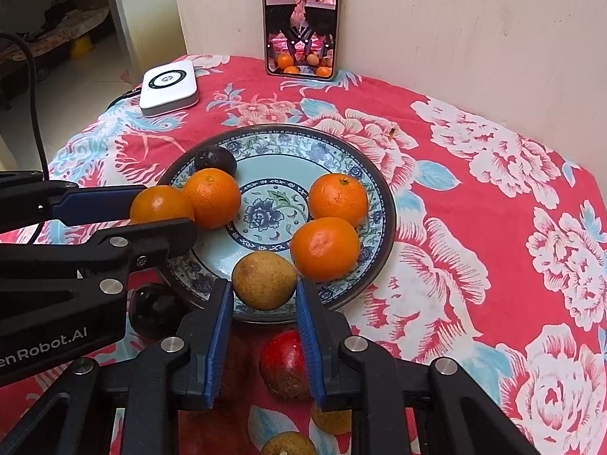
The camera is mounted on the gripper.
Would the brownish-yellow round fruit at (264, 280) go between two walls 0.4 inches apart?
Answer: no
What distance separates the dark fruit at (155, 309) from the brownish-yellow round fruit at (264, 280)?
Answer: 2.3 inches
